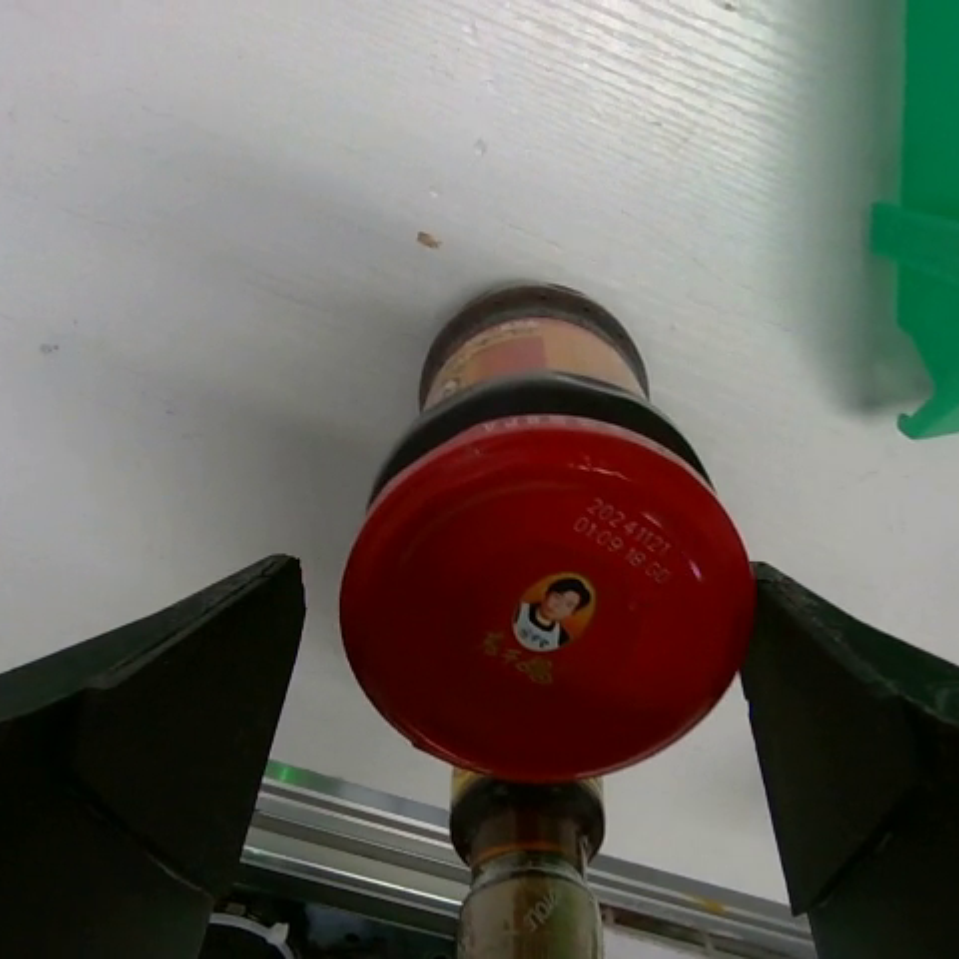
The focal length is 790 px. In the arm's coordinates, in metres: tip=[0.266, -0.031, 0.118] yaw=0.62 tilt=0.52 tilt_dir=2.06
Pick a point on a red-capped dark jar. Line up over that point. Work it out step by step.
Red-capped dark jar: at (542, 610)
Going straight down, the gripper lands at: (514, 575)
Gap right in the picture ≈ 0.004 m
Gap up in the picture ≈ 0.008 m, ignoring height (the point only appears below the landing spot because of the viewpoint)
Picture right, in the arm's axes = (cos(yaw), sin(yaw)) = (cos(0.62), sin(0.62)) = (0.814, 0.581)
Picture up, in the arm's axes = (-sin(yaw), cos(yaw)) = (-0.581, 0.814)
Move = gap right × picture right + gap up × picture up = 0.004 × (0.814, 0.581) + 0.008 × (-0.581, 0.814) = (-0.001, 0.009) m
Target = tip + move = (0.266, -0.031) + (-0.001, 0.009) = (0.265, -0.022) m
Length of the move = √((-0.001)² + 0.009²) = 0.009 m
Lined up before the move (within 0.02 m)? 0.009 < 0.02, so yes
